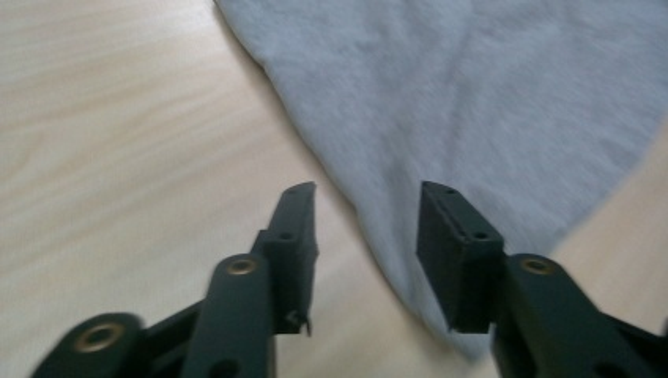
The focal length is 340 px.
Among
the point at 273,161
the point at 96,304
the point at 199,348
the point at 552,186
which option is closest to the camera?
the point at 199,348

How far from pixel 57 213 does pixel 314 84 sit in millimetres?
144

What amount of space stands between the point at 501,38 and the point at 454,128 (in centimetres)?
11.2

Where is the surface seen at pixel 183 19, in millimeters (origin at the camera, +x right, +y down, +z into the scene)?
(-95, -108, 217)

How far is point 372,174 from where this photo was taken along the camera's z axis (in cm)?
18.2

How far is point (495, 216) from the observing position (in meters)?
0.181

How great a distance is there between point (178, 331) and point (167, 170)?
0.116 meters

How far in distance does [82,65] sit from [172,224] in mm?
113

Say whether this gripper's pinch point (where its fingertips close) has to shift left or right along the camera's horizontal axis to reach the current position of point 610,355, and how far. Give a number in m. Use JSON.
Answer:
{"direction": "right", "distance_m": 0.029}

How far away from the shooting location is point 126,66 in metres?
0.191

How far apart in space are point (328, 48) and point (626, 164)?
0.206 meters

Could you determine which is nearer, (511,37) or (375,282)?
(375,282)

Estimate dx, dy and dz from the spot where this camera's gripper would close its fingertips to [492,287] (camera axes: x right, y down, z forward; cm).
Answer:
(2.4, 1.5, -3.8)

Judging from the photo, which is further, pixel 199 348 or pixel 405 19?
pixel 405 19

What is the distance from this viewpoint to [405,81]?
0.222m

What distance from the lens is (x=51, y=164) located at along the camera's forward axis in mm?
156

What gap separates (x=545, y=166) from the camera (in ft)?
0.674

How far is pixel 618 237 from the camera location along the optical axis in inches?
7.41

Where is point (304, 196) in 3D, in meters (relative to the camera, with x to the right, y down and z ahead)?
(-0.008, 0.002, 0.096)

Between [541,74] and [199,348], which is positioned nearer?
[199,348]

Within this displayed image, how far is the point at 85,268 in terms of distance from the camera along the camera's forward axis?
137mm

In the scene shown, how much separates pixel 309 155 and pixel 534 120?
0.506 feet

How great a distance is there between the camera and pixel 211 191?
0.532 ft

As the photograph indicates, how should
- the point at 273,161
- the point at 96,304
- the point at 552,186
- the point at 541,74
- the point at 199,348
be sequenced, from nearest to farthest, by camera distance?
the point at 199,348 < the point at 96,304 < the point at 273,161 < the point at 552,186 < the point at 541,74

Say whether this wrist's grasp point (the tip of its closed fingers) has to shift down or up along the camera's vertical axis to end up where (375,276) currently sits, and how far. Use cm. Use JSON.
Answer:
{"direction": "down", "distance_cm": 3.3}

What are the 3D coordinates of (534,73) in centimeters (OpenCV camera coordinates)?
(14.8, -8.5, 24.8)

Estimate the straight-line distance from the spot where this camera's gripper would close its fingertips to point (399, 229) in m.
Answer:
0.062
